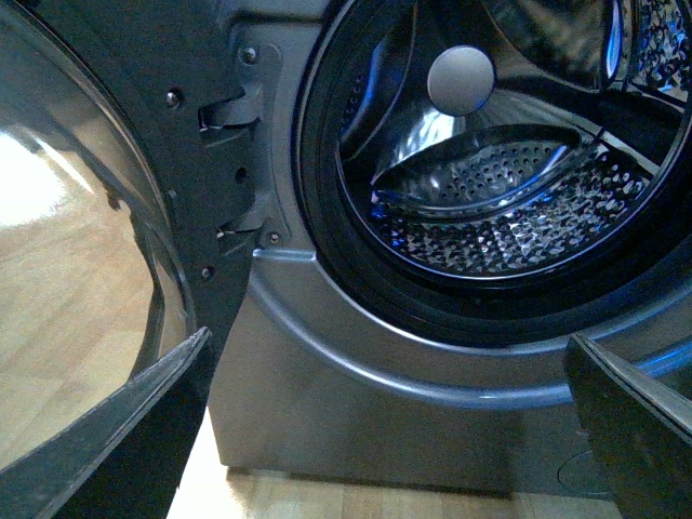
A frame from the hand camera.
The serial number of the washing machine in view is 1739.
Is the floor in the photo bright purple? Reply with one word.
No
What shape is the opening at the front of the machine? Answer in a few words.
Round, like a circle.
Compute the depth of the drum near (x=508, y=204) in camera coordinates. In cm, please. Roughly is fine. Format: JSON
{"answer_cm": 75}
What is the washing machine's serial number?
The washing machine's serial number is 1739.
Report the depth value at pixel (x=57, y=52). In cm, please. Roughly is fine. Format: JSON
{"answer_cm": 18}
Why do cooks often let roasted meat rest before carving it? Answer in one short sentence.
Resting helps the meat keep more of its juices when it is cut.
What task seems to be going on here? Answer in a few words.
Loading or unloading a washing machine.
